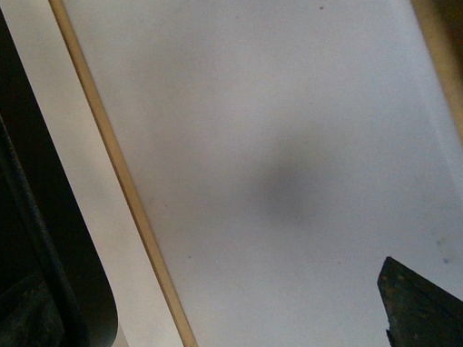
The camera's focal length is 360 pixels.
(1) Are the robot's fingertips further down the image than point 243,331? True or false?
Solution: False.
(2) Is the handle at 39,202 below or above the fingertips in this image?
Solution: Above.
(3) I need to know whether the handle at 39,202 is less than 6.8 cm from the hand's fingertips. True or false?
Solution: True.
